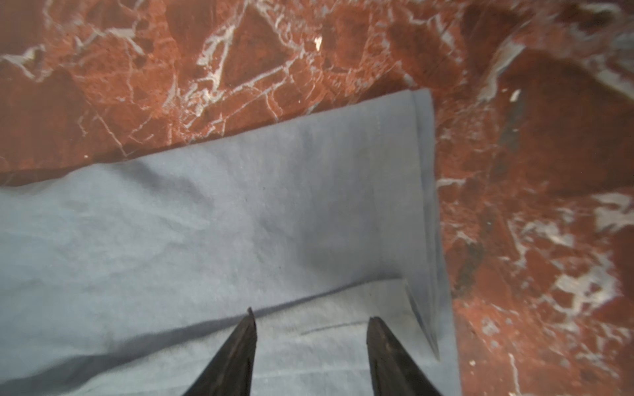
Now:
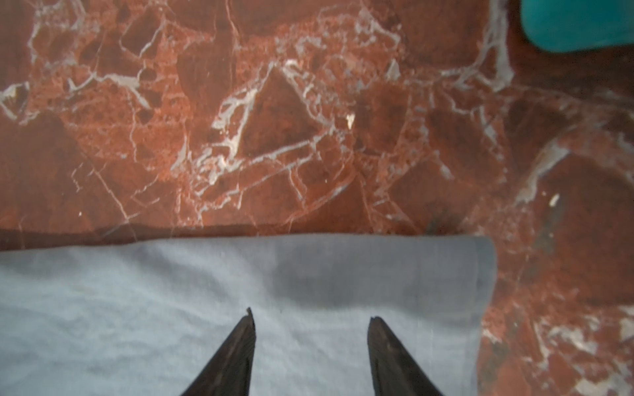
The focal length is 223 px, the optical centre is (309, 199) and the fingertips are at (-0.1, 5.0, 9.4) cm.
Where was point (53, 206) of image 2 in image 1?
[63, 152]
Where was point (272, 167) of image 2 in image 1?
[250, 94]
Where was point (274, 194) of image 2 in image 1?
[253, 119]
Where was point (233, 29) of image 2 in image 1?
out of view
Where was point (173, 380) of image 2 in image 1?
[160, 289]
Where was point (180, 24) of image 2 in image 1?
out of view
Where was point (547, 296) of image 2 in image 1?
[517, 191]
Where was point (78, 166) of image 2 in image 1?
[84, 113]
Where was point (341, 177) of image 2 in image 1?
[313, 96]
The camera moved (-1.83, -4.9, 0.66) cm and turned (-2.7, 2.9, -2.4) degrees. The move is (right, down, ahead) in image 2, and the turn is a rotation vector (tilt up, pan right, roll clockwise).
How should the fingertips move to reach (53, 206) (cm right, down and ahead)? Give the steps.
Same point in image 1: (63, 152)
Lens distortion: small
Without the rotation = (63, 152) rotated by (2.7, -2.9, 2.4) degrees = (36, 126)
Shift in y = 126 - 206 = -80 px
Pixels from centre = 126 - 199 = -73 px
Depth = (focal length * move down - pixels from centre * move ahead) / shift = (223 * (-4.9) - (-73) * 0.66) / (-80) = (-1092.7 - (-48.18)) / (-80) = -1044.52 / (-80) = 13.1 cm
Right of the camera = (x - centre x) * depth / focal length = (53 - 309) * 13.1 / 223 = -15.0 cm
Down from the camera = (y - centre y) * depth / focal length = (206 - 199) * 13.1 / 223 = 0.4 cm
Offset = (right, down, depth) - fingertips = (-15.0, 0.4, 13.1) - (-0.1, 5.0, 9.4) = (-14.9, -4.6, 3.7) cm
Between the fingers? no
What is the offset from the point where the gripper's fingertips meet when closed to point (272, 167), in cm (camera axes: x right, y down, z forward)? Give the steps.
Same point in image 1: (250, 94)
Lens distortion: small
Without the rotation = (250, 94) rotated by (2.7, -2.9, 2.4) degrees = (241, 76)
Shift in y = 76 - 167 = -91 px
Pixels from centre = 76 - 199 = -123 px
Depth = (focal length * move down - pixels from centre * move ahead) / shift = (223 * (-4.9) - (-123) * 0.66) / (-91) = (-1092.7 - (-81.18)) / (-91) = -1011.52 / (-91) = 11.1 cm
Right of the camera = (x - centre x) * depth / focal length = (272 - 309) * 11.1 / 223 = -1.8 cm
Down from the camera = (y - centre y) * depth / focal length = (167 - 199) * 11.1 / 223 = -1.6 cm
Offset = (right, down, depth) - fingertips = (-1.8, -1.6, 11.1) - (-0.1, 5.0, 9.4) = (-1.7, -6.6, 1.7) cm
Between the fingers? no
